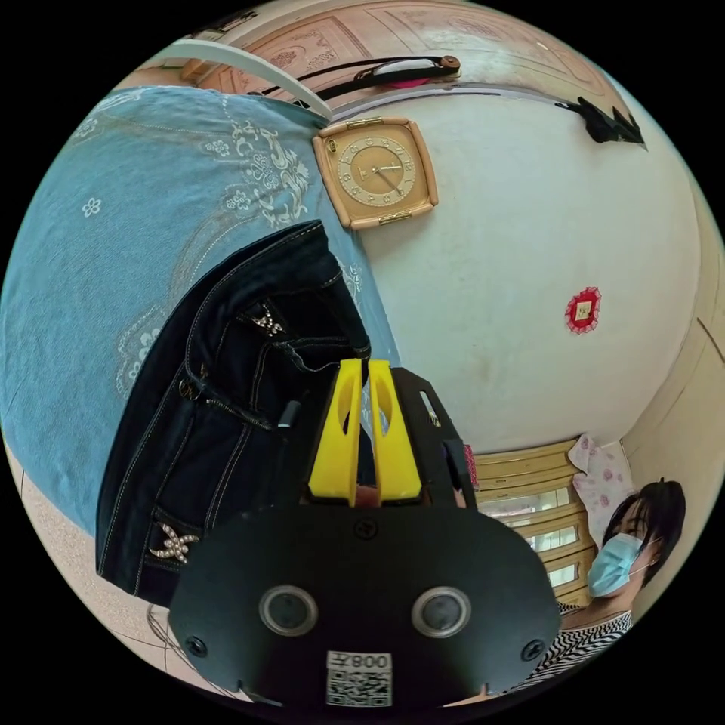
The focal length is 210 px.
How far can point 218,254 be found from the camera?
29.0 cm

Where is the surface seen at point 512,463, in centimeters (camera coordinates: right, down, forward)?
(183.3, 116.4, 211.4)

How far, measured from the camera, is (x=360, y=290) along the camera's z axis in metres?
0.953

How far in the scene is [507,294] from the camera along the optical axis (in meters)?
1.101

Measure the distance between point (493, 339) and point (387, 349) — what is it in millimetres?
778

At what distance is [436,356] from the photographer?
1520mm

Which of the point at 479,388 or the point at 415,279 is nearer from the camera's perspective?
the point at 415,279

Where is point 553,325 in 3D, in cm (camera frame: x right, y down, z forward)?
(133.1, -31.2, 112.5)

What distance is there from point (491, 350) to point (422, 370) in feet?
1.792

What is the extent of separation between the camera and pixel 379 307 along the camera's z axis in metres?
1.220

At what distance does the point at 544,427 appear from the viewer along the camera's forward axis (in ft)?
6.128

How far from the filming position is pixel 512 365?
1.441 m

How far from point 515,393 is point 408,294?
1.325 m

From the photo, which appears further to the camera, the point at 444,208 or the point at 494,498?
the point at 494,498

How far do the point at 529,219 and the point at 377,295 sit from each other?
1.007m

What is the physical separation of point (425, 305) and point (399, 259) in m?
0.334

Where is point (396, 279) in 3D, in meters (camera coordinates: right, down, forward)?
(0.186, -0.535, 1.197)

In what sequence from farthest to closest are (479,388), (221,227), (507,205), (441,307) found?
(479,388), (441,307), (507,205), (221,227)

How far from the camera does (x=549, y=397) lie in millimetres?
1565

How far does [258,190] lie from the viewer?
1.195 ft

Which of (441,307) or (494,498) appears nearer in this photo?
(441,307)

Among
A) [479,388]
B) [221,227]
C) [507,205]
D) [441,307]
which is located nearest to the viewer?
[221,227]

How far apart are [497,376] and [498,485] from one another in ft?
4.841
